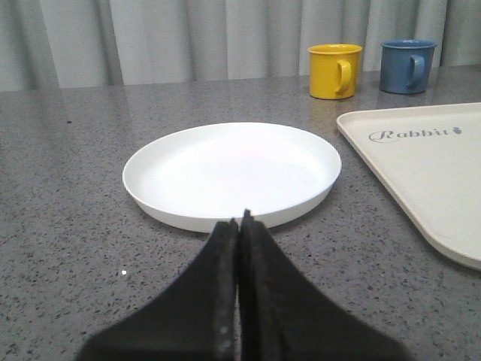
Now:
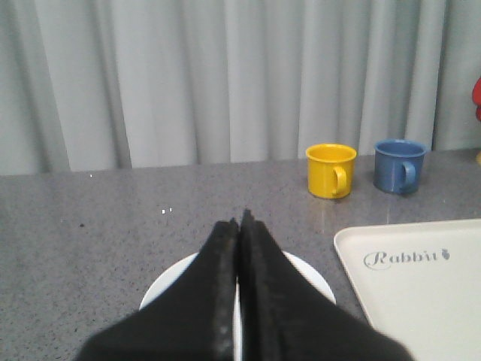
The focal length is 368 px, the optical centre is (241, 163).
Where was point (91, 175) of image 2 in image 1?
[80, 91]
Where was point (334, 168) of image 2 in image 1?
[338, 61]
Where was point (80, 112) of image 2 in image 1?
[66, 21]
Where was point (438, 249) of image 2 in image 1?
[449, 127]
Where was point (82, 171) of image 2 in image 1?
[71, 87]
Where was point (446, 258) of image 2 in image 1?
[458, 133]
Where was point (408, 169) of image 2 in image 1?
[417, 61]
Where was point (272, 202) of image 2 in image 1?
[271, 104]
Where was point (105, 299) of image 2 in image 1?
[92, 170]
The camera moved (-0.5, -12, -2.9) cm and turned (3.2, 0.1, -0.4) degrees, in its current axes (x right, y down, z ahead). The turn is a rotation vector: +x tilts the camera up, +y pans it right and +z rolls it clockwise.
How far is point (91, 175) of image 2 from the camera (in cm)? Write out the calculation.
In image 1: (80, 91)
Lens distortion: small
With the camera's turn undone = (80, 91) rotated by (-3.2, -0.1, 0.4) degrees = (81, 111)
Shift in y = 111 - 175 = -64 px
Pixels from centre = 111 - 163 = -52 px
Depth = (focal length · move down - pixels from centre · move ahead) / shift = (368 · (-12) - (-52) · (-2.9)) / (-64) = (-4416 - 150.8) / (-64) = -4566.8 / (-64) = 71.4 cm
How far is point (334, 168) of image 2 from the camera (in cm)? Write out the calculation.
In image 1: (338, 61)
Lens distortion: small
With the camera's turn undone = (338, 61) rotated by (-3.2, -0.1, 0.4) degrees = (337, 84)
Shift in y = 84 - 168 = -84 px
Pixels from centre = 84 - 163 = -79 px
Depth = (focal length · move down - pixels from centre · move ahead) / shift = (368 · (-12) - (-79) · (-2.9)) / (-84) = (-4416 - 229.1) / (-84) = -4645.1 / (-84) = 55.3 cm
